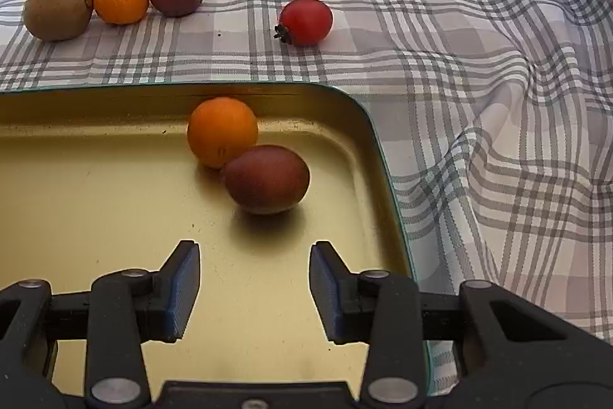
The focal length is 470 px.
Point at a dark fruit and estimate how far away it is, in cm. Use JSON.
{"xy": [268, 179], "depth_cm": 22.6}
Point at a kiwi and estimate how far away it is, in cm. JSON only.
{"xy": [58, 9], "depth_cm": 31.2}
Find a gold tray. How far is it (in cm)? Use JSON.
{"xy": [68, 188], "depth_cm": 25.8}
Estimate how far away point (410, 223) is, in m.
0.239
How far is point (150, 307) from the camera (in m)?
0.092
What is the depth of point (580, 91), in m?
0.262
